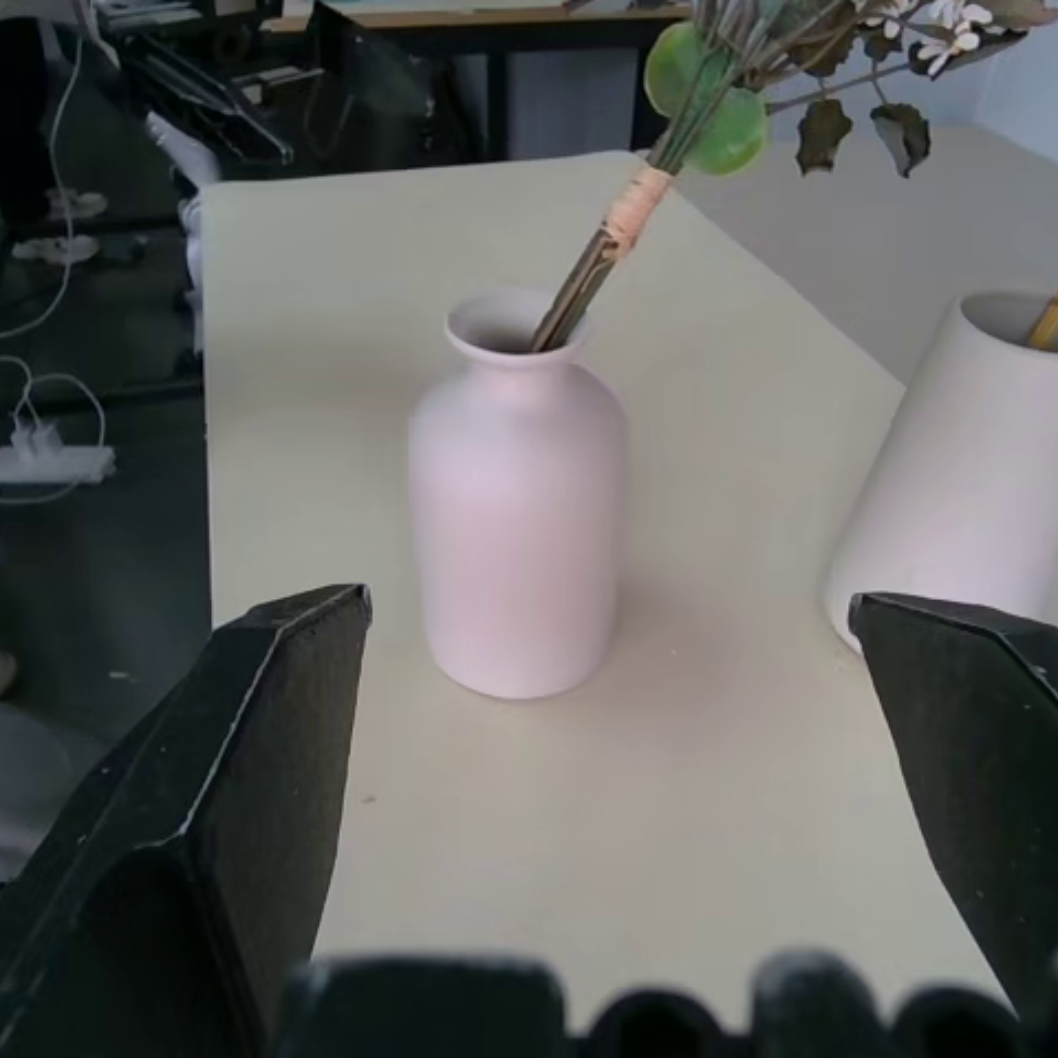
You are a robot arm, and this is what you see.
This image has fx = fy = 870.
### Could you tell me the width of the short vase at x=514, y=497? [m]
About 0.07 meters.

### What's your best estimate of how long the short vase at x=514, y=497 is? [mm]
About 143 millimeters.

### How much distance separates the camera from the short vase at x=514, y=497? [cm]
About 27 centimeters.

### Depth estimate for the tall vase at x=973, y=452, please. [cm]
About 28 centimeters.

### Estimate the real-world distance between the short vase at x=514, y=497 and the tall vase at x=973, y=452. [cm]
About 15 centimeters.

